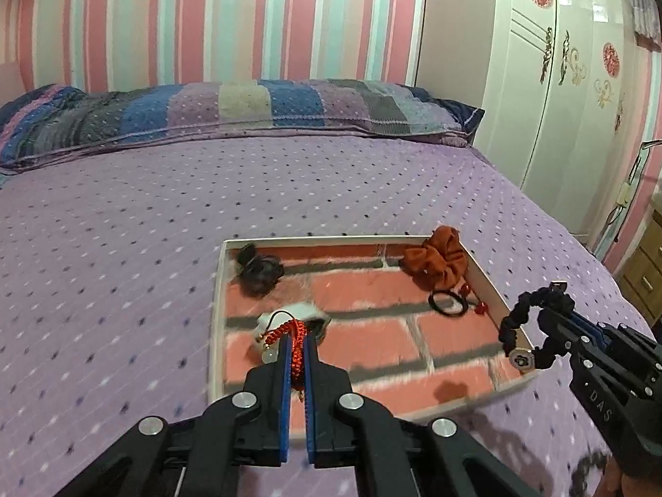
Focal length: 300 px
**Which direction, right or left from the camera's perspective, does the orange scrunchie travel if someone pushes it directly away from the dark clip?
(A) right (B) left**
A

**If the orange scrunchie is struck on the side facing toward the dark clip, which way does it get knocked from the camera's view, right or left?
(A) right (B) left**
A

